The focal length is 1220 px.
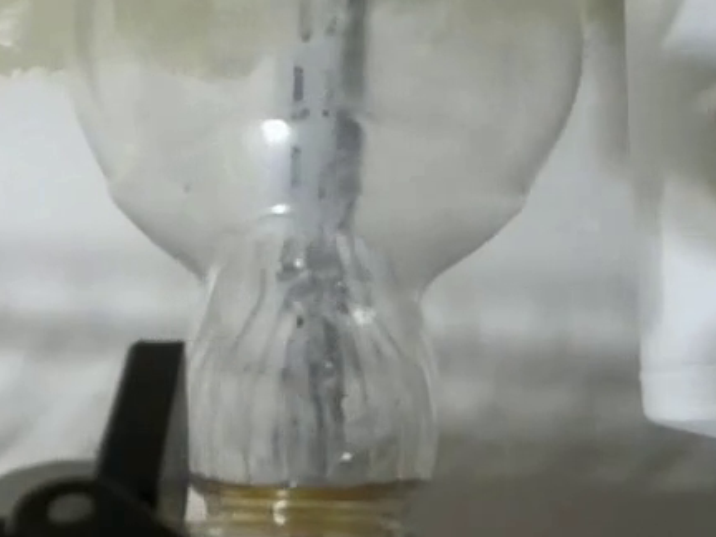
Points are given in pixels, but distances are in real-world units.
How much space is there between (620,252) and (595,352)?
0.038 m

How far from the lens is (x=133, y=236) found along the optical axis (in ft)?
1.437

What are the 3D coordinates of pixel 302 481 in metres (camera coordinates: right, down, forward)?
(-0.008, 0.031, 0.179)

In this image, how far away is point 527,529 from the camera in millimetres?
441

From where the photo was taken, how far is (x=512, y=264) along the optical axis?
45.2cm

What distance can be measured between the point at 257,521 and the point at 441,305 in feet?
0.901

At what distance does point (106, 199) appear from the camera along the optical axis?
43.7 cm

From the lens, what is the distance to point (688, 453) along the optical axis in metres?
0.451

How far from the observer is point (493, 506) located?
1.444 ft

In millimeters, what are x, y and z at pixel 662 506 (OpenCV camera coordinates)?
(109, 85, 447)

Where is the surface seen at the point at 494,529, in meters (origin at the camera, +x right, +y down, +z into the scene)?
(0.048, 0.093, 0.439)

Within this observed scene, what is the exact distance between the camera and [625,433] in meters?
0.449

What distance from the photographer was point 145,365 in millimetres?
144

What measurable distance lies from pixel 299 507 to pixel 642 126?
14.8cm

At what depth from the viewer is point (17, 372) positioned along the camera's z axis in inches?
16.76
